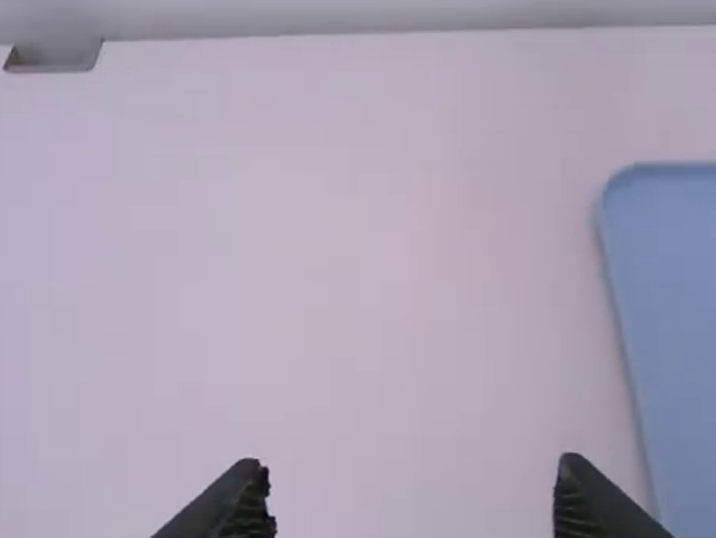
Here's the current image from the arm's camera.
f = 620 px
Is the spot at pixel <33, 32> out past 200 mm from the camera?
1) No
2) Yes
2)
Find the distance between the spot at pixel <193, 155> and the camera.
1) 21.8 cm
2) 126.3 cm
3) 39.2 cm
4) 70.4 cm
3)
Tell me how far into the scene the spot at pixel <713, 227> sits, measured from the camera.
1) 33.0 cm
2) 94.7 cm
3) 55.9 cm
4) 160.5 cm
1)
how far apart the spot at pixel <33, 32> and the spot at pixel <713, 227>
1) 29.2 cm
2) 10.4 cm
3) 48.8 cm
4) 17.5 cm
3)
